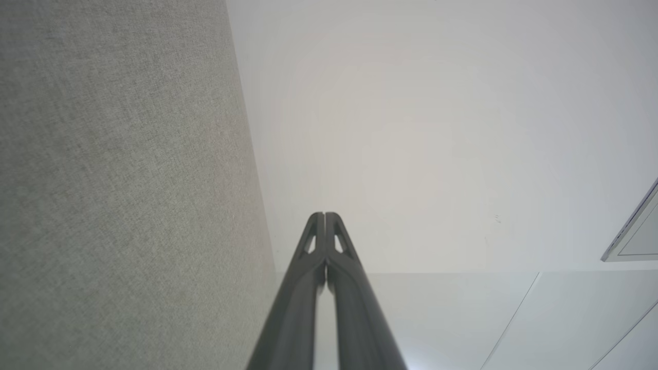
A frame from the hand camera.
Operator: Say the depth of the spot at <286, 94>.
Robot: Approximately 54.4 cm.
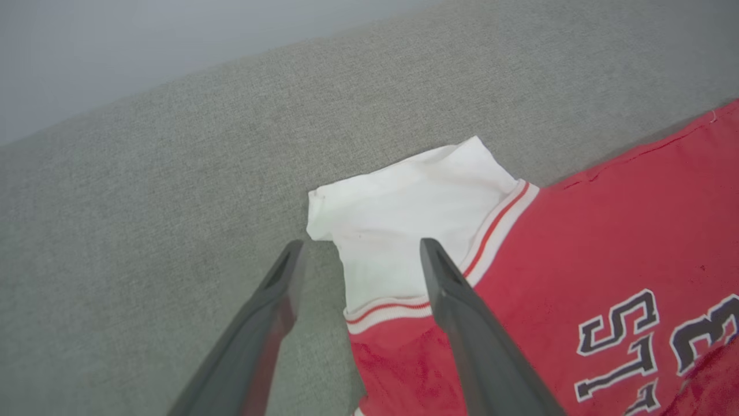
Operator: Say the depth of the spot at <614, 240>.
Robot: Approximately 20.4 cm.
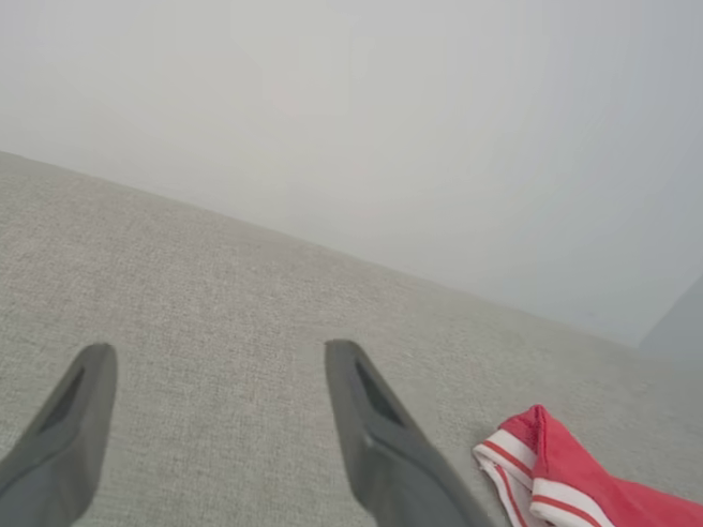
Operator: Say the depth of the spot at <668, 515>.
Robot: Approximately 29.5 cm.
